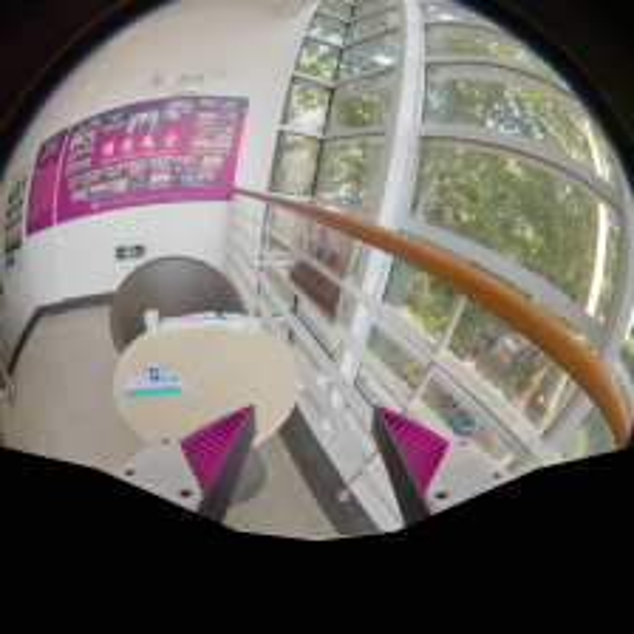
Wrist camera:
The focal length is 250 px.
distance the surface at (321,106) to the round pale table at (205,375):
3.03 m
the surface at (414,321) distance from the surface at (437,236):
0.68 m
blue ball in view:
false
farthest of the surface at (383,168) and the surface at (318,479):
the surface at (383,168)
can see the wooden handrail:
true
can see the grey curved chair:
true
